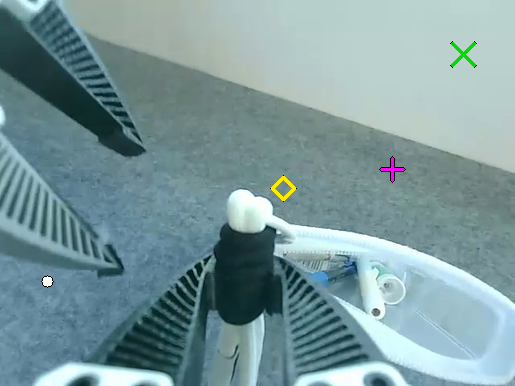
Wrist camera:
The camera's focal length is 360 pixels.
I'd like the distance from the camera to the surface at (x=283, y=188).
0.415 meters
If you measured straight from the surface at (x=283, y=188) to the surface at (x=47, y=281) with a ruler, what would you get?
0.243 meters
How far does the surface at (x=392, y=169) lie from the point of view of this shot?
0.468 meters
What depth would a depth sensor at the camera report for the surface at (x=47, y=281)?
0.302 meters
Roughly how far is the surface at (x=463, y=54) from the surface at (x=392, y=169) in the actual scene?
0.159 meters
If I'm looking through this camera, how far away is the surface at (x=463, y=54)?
0.441 meters
